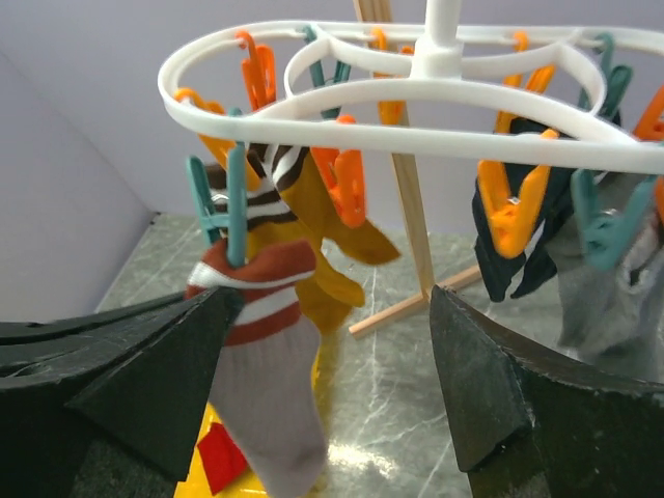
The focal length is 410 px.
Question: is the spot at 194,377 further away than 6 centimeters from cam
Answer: yes

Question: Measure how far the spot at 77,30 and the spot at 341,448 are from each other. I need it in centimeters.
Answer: 72.4 centimeters

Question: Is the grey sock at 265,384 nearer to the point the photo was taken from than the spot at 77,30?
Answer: yes

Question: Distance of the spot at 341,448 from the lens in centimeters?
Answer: 55.7 centimeters

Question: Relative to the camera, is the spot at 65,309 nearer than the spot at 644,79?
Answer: no

